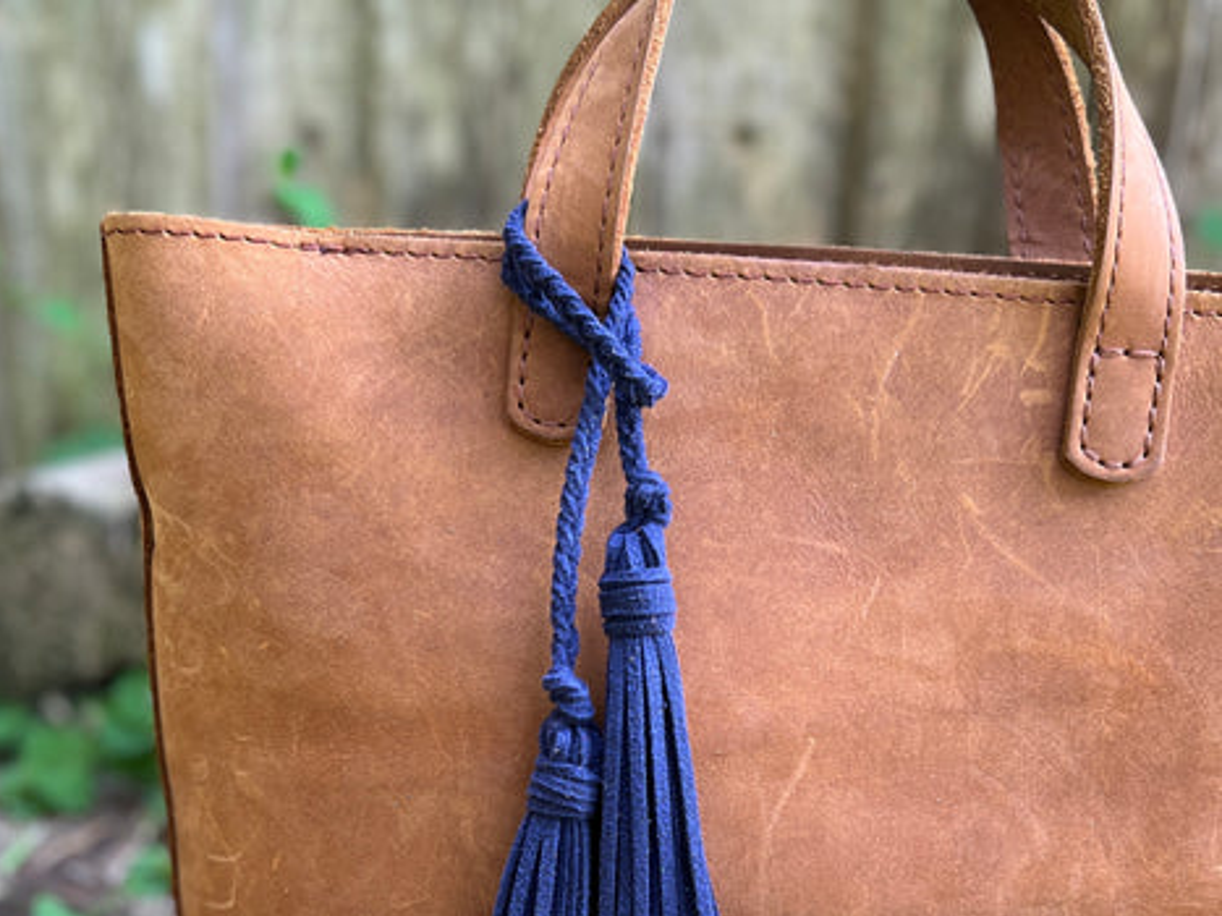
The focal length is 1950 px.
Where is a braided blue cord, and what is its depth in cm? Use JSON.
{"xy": [600, 383], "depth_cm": 39.1}
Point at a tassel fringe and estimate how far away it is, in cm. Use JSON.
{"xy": [658, 883], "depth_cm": 39.8}
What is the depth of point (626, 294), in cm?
39.4
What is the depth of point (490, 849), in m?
0.416
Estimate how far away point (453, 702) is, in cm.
41.0
